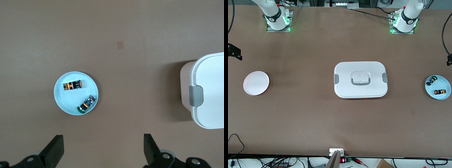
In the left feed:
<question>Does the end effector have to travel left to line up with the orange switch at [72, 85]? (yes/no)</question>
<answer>Yes.</answer>
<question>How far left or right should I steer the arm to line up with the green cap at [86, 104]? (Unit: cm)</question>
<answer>9.8 centimetres left.</answer>
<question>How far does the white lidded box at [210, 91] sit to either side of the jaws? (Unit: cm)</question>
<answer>30.1 centimetres right.</answer>
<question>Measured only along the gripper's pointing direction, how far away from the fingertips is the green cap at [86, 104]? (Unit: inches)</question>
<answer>Approximately 14.9 inches.</answer>
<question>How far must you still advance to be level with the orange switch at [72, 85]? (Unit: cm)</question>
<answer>Approximately 37.3 centimetres.</answer>
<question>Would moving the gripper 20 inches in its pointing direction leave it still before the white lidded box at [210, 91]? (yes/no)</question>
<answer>No.</answer>
